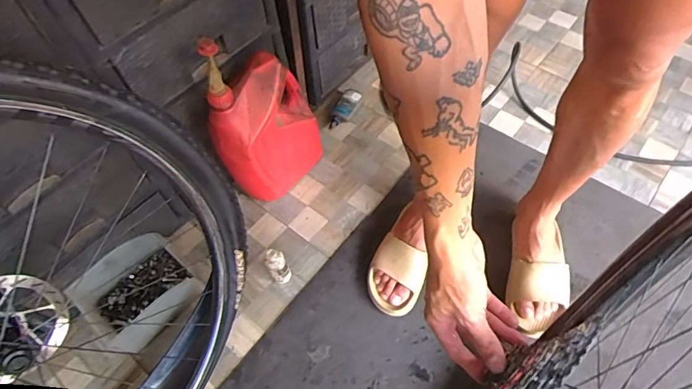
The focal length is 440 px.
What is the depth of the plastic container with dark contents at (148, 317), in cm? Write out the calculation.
Opposite edges: (79, 310), (166, 238)
True span ≈ 22.0 cm
Apparent span = sqrt((166 - 79)^2 + (310 - 238)^2) = 113 px
Distance = focal length * true span / apparent span = 440 * 22.0 / 113 = 85.7 cm
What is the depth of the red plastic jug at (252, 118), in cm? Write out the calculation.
Opposite edges: (202, 36), (284, 195)
True span ≈ 37.9 cm
Apparent span = sqrt((284 - 202)^2 + (195 - 36)^2) = 179 px
Distance = focal length * true span / apparent span = 440 * 37.9 / 179 = 93.2 cm
